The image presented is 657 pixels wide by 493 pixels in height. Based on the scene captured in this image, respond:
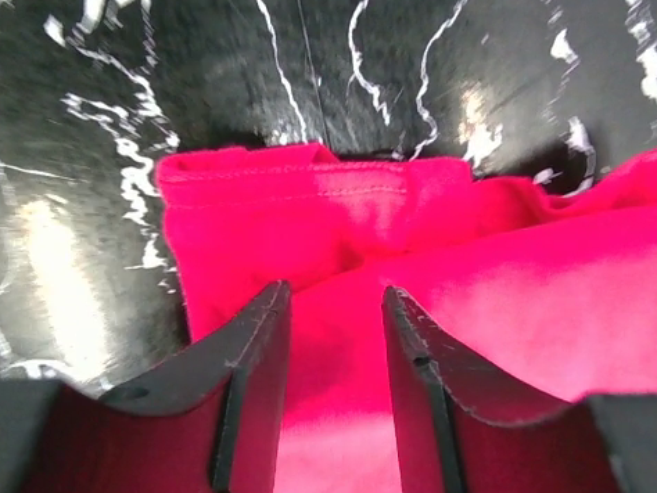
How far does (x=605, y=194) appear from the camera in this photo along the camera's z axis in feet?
0.57

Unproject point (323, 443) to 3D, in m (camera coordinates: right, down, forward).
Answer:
(-0.001, 0.058, 0.160)

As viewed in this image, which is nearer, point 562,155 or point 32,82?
point 32,82

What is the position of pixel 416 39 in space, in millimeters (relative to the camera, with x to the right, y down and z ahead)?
(29, -69, 177)

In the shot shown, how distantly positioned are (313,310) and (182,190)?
5.1cm

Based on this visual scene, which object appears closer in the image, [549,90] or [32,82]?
[32,82]

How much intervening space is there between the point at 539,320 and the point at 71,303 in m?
0.15

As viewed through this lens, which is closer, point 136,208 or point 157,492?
point 157,492

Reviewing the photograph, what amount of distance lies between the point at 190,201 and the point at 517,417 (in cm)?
11.1

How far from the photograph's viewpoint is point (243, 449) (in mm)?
87

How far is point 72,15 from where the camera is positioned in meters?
0.15

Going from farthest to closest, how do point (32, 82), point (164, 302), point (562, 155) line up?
1. point (562, 155)
2. point (164, 302)
3. point (32, 82)

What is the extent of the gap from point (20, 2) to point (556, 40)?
173mm

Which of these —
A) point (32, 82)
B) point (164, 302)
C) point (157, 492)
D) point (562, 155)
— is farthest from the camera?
point (562, 155)

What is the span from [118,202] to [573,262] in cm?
14.0

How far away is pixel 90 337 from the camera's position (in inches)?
6.95

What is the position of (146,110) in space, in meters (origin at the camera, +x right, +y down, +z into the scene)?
(-0.055, -0.041, 0.164)

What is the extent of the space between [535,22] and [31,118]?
0.17m

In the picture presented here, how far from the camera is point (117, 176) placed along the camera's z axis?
0.547 ft

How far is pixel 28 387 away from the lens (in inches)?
1.41

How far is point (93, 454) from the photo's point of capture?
44 millimetres

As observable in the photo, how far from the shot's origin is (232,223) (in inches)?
6.08

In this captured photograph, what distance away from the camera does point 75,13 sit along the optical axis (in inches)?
6.03
